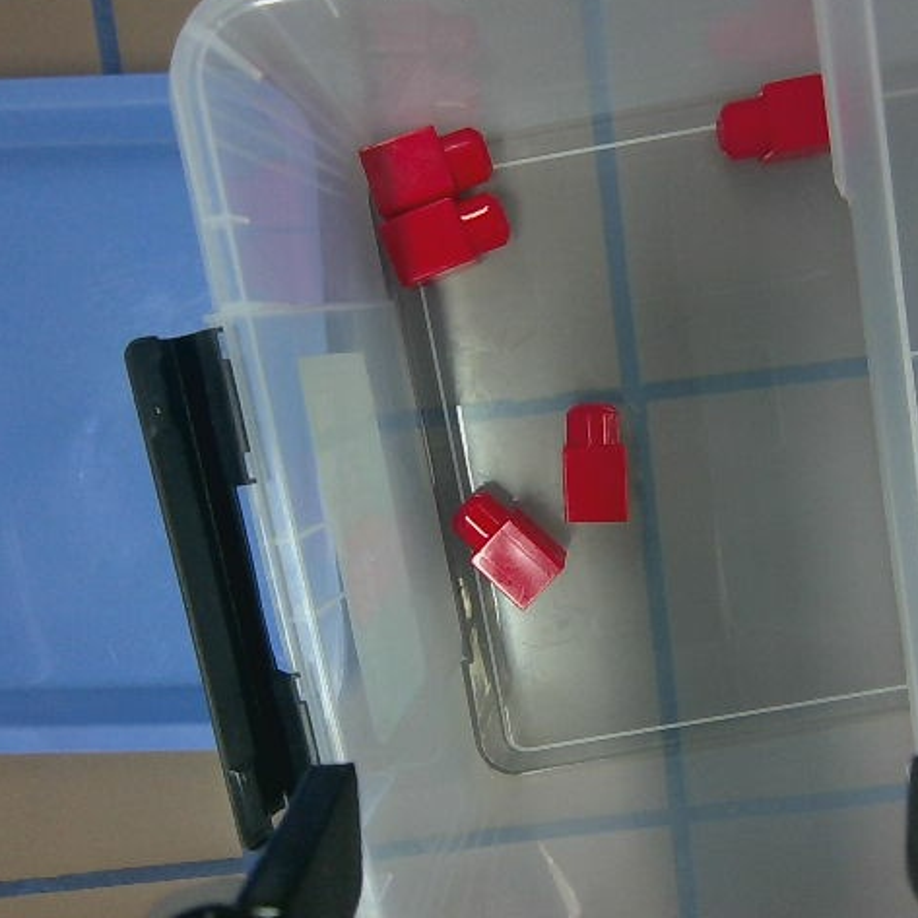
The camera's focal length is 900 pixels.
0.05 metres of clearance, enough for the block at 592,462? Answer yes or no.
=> Yes.
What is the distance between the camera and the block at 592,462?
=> 43.4 centimetres.
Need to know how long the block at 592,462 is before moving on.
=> 5.8 centimetres.
